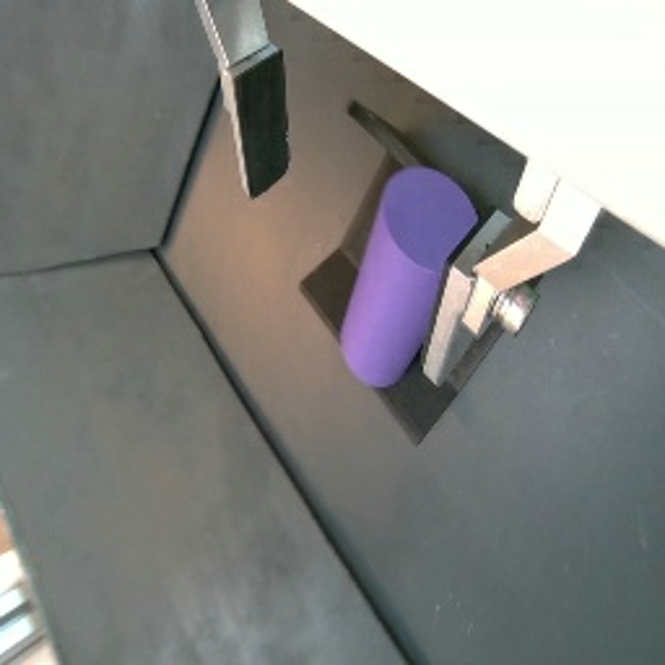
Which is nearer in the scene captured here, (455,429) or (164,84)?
(455,429)

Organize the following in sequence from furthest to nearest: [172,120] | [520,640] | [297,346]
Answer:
1. [172,120]
2. [297,346]
3. [520,640]

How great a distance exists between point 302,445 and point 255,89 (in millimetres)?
256

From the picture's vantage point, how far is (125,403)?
380 millimetres

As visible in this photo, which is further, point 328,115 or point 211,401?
point 211,401

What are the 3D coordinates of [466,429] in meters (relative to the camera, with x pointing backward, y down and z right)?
(-0.280, 0.051, 0.098)

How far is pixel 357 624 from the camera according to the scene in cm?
31.8

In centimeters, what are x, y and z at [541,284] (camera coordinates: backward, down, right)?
(-24.7, -2.2, 13.3)

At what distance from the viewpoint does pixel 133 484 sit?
35.6 cm

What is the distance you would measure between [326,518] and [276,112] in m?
0.271

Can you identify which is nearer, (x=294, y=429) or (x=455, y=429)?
(x=455, y=429)

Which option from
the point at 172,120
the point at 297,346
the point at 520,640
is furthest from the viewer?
the point at 172,120

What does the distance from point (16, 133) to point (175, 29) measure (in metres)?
0.169

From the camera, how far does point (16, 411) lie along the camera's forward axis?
38.0 centimetres

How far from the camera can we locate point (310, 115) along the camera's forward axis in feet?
1.056

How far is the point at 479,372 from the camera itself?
0.271 meters

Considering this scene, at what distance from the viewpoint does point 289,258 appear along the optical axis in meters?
0.345

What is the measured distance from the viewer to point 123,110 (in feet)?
1.205

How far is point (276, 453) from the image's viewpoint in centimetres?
37.4

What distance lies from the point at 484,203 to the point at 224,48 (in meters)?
0.186

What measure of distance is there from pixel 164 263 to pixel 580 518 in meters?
0.408

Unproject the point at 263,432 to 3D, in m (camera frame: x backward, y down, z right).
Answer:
(-0.380, 0.070, -0.058)

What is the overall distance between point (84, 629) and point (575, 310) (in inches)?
15.66
